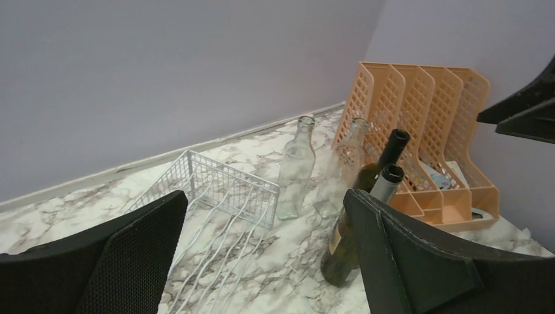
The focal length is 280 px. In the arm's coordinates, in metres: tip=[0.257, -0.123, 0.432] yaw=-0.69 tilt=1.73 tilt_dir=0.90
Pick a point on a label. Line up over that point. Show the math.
Label: pixel (336, 237)
Where the gripper would land: below the picture
Offset right in the picture ≈ 0.141 m
Offset up in the picture ≈ 0.177 m
Picture right, in the arm's axes = (cos(yaw), sin(yaw)) = (cos(-0.69), sin(-0.69)) = (0.771, -0.637)
Picture up, in the arm's axes = (-sin(yaw), cos(yaw)) = (0.637, 0.771)
Move = offset right · picture right + offset up · picture up = 0.141 · (0.771, -0.637) + 0.177 · (0.637, 0.771) = (0.221, 0.047) m
Goal = tip + move = (0.257, -0.123) + (0.221, 0.047) = (0.478, -0.076) m
Length of the move = √(0.221² + 0.047²) = 0.226 m
Lined up before the move (within 0.02 m)? 0.226 ≥ 0.02, so no
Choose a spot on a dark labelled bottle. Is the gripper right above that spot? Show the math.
Dark labelled bottle: pixel (340, 258)
Where the gripper would land: below the picture
Offset right in the picture ≈ 0.153 m
Offset up in the picture ≈ 0.157 m
Picture right, in the arm's axes = (cos(yaw), sin(yaw)) = (cos(-0.69), sin(-0.69)) = (0.771, -0.637)
Picture up, in the arm's axes = (-sin(yaw), cos(yaw)) = (0.637, 0.771)
Move = offset right · picture right + offset up · picture up = 0.153 · (0.771, -0.637) + 0.157 · (0.637, 0.771) = (0.218, 0.024) m
Goal = tip + move = (0.257, -0.123) + (0.218, 0.024) = (0.475, -0.099) m
Length of the move = √(0.218² + 0.024²) = 0.219 m
Lined up (within 0.02 m)? 0.219 ≥ 0.02, so no
